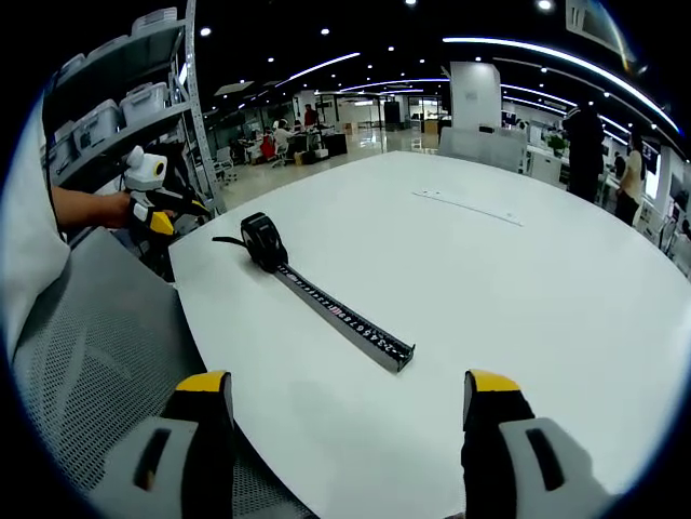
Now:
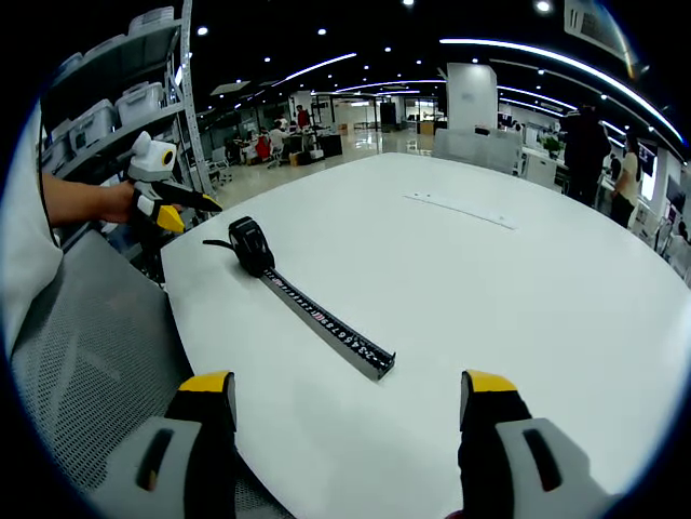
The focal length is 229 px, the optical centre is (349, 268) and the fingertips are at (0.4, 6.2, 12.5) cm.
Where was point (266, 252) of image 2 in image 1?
[279, 248]
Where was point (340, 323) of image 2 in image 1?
[358, 317]
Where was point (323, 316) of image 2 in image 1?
[340, 310]
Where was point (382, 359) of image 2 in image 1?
[401, 351]
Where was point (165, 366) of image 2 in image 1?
[176, 361]
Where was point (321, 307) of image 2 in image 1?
[337, 301]
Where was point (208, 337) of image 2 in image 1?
[221, 333]
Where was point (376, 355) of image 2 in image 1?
[395, 347]
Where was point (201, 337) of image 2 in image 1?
[212, 334]
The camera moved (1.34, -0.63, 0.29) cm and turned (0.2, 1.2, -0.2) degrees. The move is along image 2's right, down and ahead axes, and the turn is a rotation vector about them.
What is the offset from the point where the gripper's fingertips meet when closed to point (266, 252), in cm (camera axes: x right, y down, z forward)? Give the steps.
Same point in image 1: (279, 248)
Lens distortion: small
Without the rotation = (279, 248) rotated by (-0.2, -1.2, 0.2) degrees = (274, 248)
Disparity in x = 274 - 266 = 8 px, too small to triangulate
Depth: about 33.9 cm
Right of the camera: about -13.0 cm
Down from the camera: about -2.5 cm
Offset = (right, down, depth) - fingertips = (-13.0, -2.5, 33.9) - (0.4, 6.2, 12.5) = (-13.4, -8.7, 21.4) cm
Between the fingers? no
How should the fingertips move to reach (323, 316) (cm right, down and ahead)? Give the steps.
Same point in image 1: (340, 310)
Lens distortion: too large to triangulate
Depth: about 25.8 cm
Right of the camera = (x - centre x) * depth / focal length = (323 - 349) * 25.8 / 229 = -2.9 cm
Down from the camera = (y - centre y) * depth / focal length = (316 - 268) * 25.8 / 229 = 5.4 cm
Offset = (right, down, depth) - fingertips = (-2.9, 5.4, 25.8) - (0.4, 6.2, 12.5) = (-3.3, -0.8, 13.3) cm
Between the fingers? no
